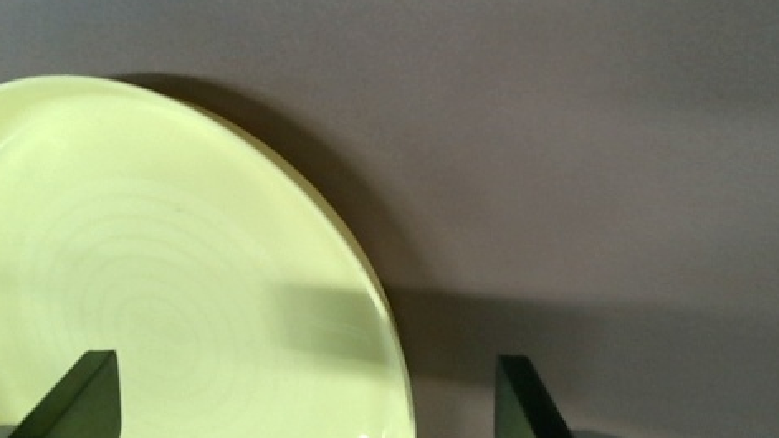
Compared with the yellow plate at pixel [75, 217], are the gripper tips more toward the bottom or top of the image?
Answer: bottom
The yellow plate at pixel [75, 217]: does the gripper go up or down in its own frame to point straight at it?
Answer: up
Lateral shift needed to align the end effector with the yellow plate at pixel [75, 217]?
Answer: left by 3.0 inches
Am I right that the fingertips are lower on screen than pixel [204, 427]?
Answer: nope
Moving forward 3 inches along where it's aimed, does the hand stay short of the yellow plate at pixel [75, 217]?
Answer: nope
